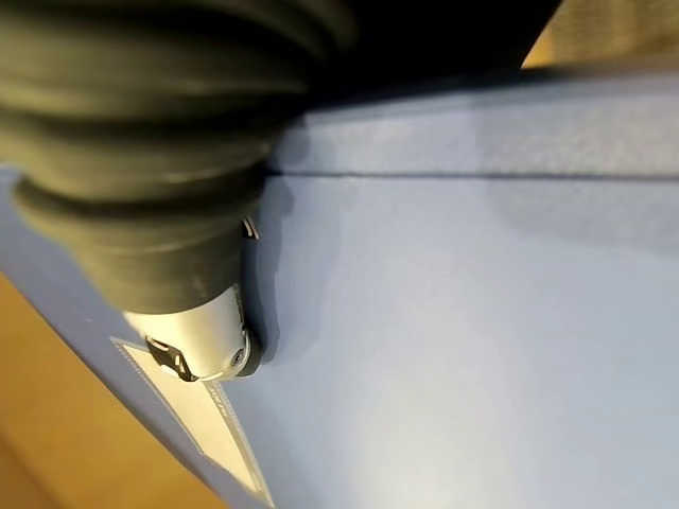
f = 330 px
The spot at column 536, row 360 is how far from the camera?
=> approx. 2.8 inches
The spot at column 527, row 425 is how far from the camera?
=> approx. 3.3 inches
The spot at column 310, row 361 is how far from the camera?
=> approx. 4.8 inches
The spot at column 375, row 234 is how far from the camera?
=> approx. 3.0 inches
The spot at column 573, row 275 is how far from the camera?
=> approx. 2.3 inches
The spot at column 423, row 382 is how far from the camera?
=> approx. 3.8 inches
